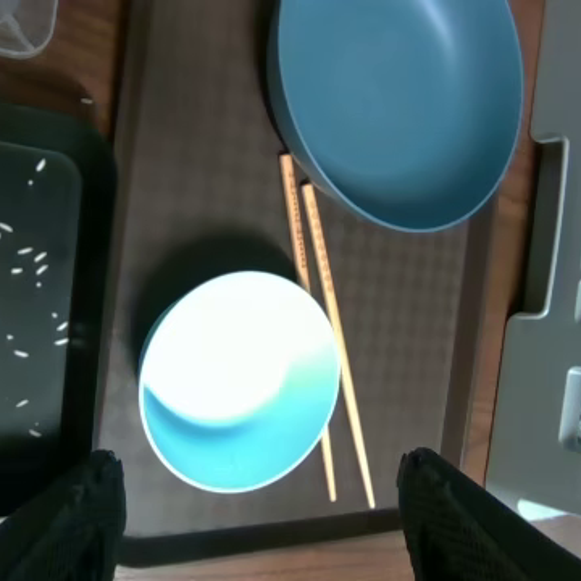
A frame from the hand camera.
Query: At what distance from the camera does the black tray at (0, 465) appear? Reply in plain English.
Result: It's roughly 271 millimeters from the lens.
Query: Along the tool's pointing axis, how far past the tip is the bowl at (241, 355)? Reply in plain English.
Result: The bowl at (241, 355): 206 millimeters.
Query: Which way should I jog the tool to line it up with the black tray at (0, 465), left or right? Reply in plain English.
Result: Easy: left.
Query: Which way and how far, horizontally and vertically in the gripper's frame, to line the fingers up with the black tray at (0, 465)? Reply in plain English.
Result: Shift 133 millimeters left and 129 millimeters down.
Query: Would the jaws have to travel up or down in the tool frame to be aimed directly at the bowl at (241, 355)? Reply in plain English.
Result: Move the gripper down.
